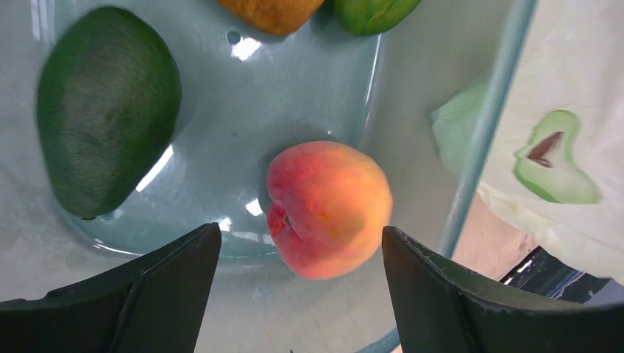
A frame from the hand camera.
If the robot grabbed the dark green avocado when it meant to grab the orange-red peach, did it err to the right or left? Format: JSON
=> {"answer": "left"}
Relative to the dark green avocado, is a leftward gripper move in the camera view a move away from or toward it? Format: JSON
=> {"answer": "toward"}
